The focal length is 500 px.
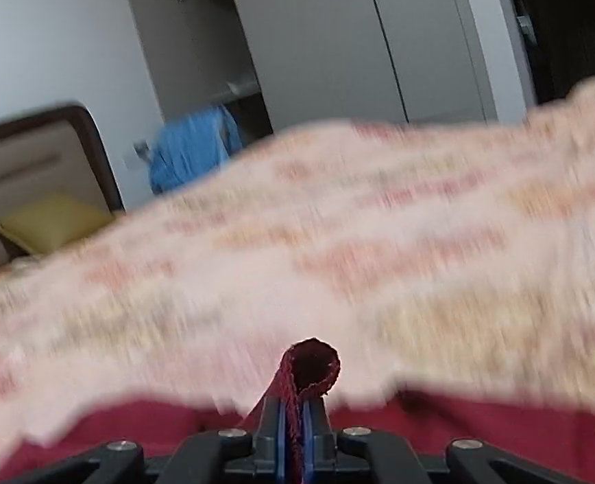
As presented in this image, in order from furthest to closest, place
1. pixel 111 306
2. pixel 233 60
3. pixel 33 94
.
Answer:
1. pixel 233 60
2. pixel 33 94
3. pixel 111 306

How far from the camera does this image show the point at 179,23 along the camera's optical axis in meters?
3.09

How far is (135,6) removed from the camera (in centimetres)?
277.2

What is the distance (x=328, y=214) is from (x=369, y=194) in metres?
0.10

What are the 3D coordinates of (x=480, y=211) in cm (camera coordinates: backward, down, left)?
(-63.9, -4.3, -24.0)

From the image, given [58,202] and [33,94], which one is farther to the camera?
[33,94]

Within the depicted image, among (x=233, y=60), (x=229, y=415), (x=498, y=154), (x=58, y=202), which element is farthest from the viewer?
(x=233, y=60)

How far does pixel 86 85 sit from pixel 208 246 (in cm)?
199.8

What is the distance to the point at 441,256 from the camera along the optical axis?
53.6cm

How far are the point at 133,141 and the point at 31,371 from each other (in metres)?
2.37

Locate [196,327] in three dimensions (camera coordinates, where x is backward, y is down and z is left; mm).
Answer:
(-550, 93, 112)

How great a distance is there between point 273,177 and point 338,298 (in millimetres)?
934

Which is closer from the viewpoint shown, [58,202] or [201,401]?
[201,401]

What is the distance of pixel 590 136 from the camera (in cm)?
82.0

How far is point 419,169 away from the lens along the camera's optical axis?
1022 millimetres

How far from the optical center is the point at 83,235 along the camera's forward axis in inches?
67.85

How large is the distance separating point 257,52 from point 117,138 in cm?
98.6

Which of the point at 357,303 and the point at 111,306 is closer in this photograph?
the point at 357,303

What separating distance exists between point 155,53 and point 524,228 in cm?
284.9

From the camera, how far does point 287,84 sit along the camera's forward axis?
2.92 metres

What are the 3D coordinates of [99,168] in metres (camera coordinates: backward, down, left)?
(-2.204, -0.349, 0.908)

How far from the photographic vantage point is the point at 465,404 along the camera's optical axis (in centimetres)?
27.1

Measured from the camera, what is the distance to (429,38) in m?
2.49
